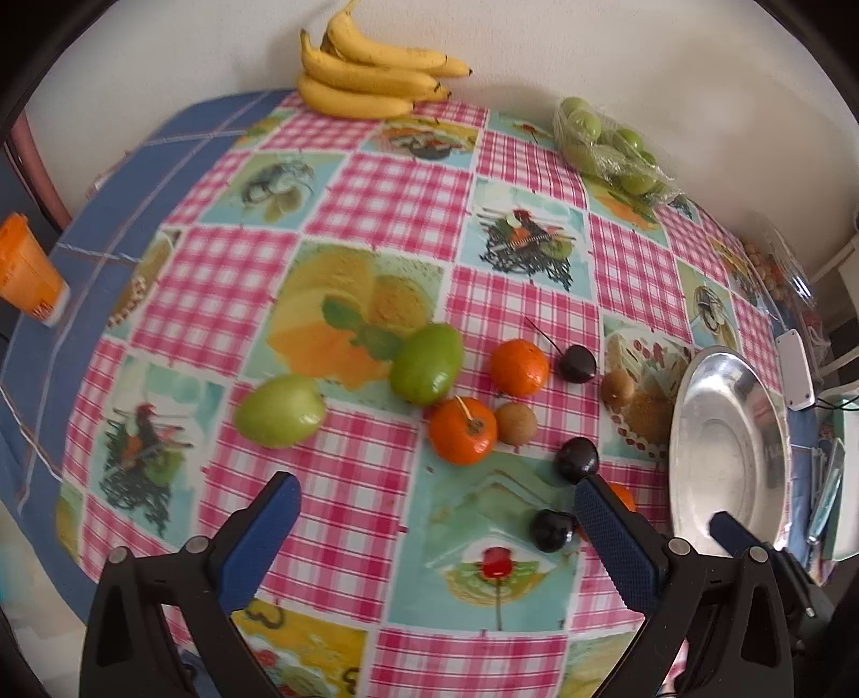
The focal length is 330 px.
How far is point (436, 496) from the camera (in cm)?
18.2
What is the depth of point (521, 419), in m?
0.181
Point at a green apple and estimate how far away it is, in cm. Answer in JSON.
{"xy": [284, 411], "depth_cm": 15.3}
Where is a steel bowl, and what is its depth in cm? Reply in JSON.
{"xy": [714, 415], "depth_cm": 23.1}
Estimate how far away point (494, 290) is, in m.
0.235
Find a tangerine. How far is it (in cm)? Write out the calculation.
Location: (517, 364)
Opposite edges: (498, 347), (539, 388)
Apparent size = √((539 − 498)² + (388 − 347)²) = 58 px
Physical size ≈ 3.4 cm
Depth = focal length × physical size ÷ apparent size = 330 × 3.4 ÷ 58 = 19.3 cm
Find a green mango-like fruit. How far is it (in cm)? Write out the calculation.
Location: (428, 364)
Opposite edges: (408, 401), (447, 324)
Apparent size = √((447 − 408)² + (401 − 324)²) = 86 px
Physical size ≈ 5.0 cm
Depth = focal length × physical size ÷ apparent size = 330 × 5.0 ÷ 86 = 19.2 cm
